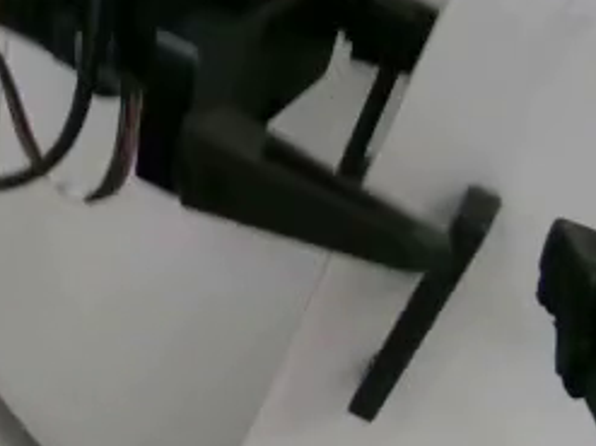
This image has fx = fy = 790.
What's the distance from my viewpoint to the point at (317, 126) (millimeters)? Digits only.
443

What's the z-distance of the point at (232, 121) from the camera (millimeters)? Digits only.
217

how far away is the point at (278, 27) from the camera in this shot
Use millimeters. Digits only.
235

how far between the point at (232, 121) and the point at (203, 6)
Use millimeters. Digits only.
34

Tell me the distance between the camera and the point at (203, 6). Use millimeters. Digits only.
223

